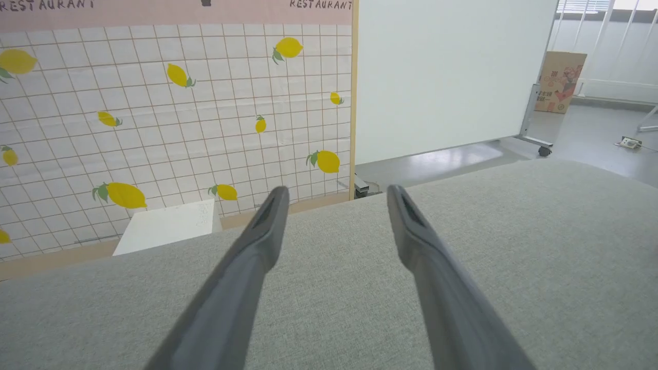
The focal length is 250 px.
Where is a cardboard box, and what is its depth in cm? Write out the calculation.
Pixel: (563, 63)
Endpoints: (550, 111), (567, 52)
Size in pixels = √((567 − 550)² + (111 − 52)²) = 61 px
True size ≈ 47.4 cm
Depth = focal length × true size ÷ size in pixels = 250 × 47.4 ÷ 61 = 194.3 cm
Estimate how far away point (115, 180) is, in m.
0.653
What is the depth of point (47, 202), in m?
0.614
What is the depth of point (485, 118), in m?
1.309
